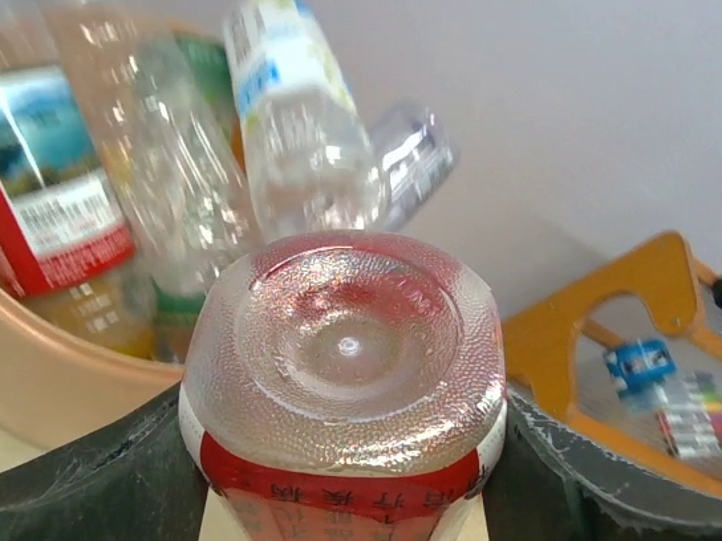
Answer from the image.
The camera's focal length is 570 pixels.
Checking the surface at (596,411) against the surface at (43,483), the farther from the camera turns out to be the surface at (596,411).
Seen from the camera, the surface at (595,184) lies at a depth of 0.589 m.
The 3D distance between the surface at (637,354) and the surface at (596,411) comes to 0.073 m.
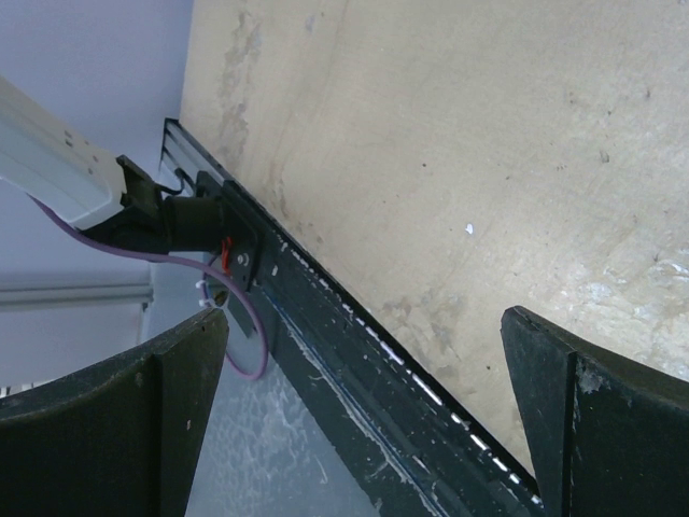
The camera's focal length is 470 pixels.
Checking the surface at (559,226) against the surface at (98,424), the farther from the camera turns out to be the surface at (559,226).
Seen from the camera, the surface at (368,41) lies at a depth of 0.340 m.
The 3D distance between the surface at (356,375) and the surface at (559,226) comes to 0.196 m.
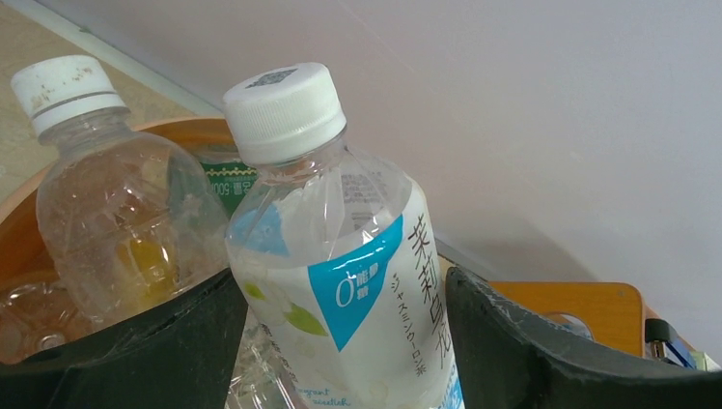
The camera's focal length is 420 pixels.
Checking the surface at (702,6) against the surface at (156,354), the farther from the camera turns out to be the surface at (702,6).
Seen from the camera, the surface at (685,334) lies at a depth of 0.795 m.
The 3D distance between the surface at (323,384) and the surface at (234,44) comes to 0.334 m.
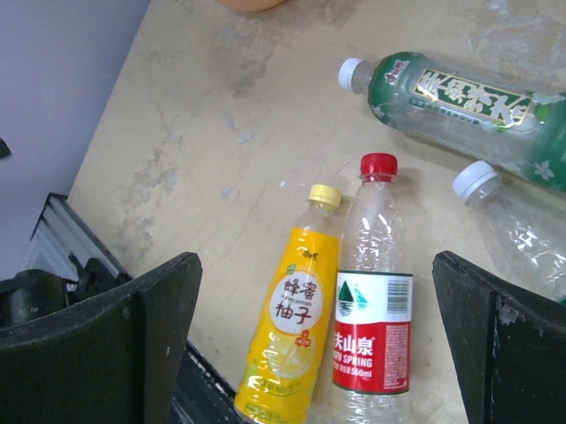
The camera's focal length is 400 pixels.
Checking the surface at (74,207) against the surface at (46,341), the farther from the camera turns out to be the surface at (74,207).
Seen from the camera, the surface at (41,152) lies at a depth of 0.692 m.
The 3D distance between the surface at (500,70) and the surface at (74,207) comes to 0.668 m.
